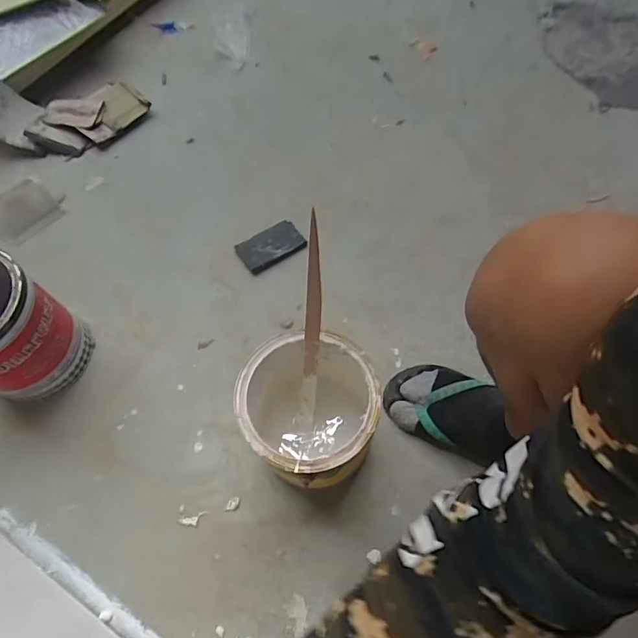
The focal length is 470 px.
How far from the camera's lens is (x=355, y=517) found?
66.1cm

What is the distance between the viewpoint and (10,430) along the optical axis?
710 mm

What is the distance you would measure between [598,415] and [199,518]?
0.59m

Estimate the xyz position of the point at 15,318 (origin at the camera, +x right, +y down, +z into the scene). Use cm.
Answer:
(-38.1, 0.0, 59.4)

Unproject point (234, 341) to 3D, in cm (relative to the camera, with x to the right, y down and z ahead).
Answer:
(-13.9, 3.7, 77.7)

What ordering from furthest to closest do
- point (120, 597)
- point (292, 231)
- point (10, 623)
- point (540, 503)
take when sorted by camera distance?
point (292, 231) > point (120, 597) > point (10, 623) > point (540, 503)

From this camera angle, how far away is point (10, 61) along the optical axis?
2.963ft

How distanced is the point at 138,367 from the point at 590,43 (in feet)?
3.57

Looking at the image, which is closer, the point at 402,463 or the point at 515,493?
the point at 515,493

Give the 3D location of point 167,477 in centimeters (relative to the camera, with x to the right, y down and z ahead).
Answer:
(-22.3, 23.4, 69.8)

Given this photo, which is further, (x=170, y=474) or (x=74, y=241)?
(x=74, y=241)

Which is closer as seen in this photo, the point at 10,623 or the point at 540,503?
the point at 540,503

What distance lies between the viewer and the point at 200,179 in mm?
910

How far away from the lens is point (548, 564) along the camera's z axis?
0.27 metres

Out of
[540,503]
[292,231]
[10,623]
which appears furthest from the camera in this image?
[292,231]

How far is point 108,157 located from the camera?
3.009 ft

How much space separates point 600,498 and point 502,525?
0.07 meters

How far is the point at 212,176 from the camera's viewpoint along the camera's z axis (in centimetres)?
89.5

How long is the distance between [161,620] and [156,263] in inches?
21.80

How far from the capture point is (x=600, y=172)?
0.85 metres

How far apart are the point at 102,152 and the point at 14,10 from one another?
329 millimetres

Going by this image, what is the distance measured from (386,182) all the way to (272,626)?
715mm

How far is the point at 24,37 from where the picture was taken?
0.92 metres
